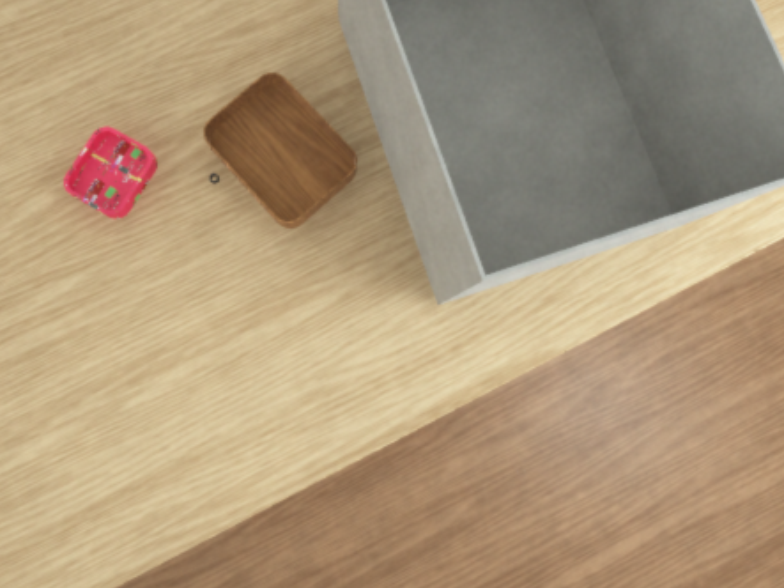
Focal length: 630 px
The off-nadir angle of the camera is 7°.
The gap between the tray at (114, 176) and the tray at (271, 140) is 5.9 centimetres.
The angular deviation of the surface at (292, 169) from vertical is 90°.
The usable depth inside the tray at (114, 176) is 1.4 centimetres.
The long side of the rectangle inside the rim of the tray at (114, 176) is 7.4 centimetres.
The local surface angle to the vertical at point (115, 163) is 90°.
